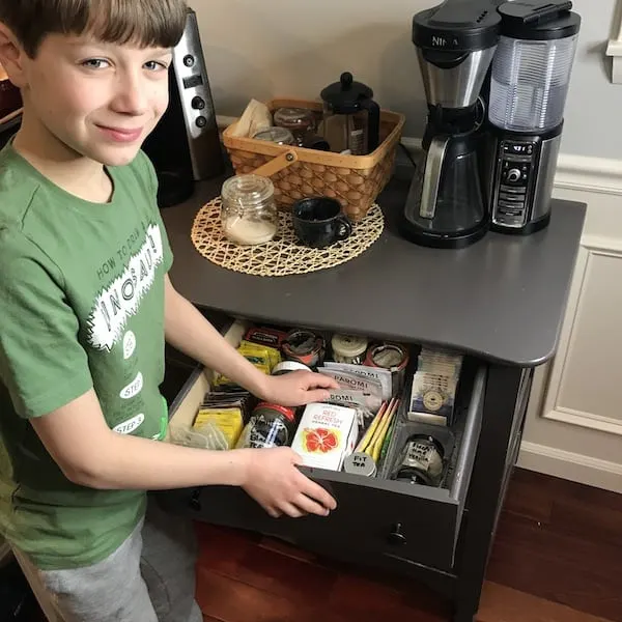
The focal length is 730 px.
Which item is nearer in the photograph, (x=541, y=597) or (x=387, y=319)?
(x=387, y=319)

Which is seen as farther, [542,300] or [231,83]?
[231,83]

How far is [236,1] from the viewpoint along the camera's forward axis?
1.38 meters

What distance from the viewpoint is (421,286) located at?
1136mm

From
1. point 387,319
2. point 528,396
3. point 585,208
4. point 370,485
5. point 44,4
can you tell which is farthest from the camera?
point 528,396

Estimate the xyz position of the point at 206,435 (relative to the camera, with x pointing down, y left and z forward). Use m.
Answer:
(0.18, 0.15, 1.04)

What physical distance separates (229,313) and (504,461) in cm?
48

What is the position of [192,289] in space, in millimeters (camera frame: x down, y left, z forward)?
(-34, 190, 1168)

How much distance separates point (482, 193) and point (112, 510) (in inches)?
30.0

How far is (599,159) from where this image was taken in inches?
50.5

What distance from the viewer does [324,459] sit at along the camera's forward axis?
1011 millimetres

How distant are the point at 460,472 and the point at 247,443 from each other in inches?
12.2

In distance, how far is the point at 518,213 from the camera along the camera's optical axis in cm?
120

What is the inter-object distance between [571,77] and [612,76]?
64 mm

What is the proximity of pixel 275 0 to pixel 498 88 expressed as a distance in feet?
1.51

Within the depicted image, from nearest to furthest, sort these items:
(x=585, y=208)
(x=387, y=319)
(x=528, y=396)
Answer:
1. (x=387, y=319)
2. (x=585, y=208)
3. (x=528, y=396)

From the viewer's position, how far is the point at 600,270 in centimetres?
139

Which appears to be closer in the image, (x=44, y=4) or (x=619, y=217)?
(x=44, y=4)

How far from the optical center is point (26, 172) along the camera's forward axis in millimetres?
758

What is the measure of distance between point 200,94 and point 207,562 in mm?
962

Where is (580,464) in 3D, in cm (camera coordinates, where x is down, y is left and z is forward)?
(35, -61, 165)

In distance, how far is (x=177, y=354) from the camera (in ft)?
4.24

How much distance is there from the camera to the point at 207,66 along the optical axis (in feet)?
4.88
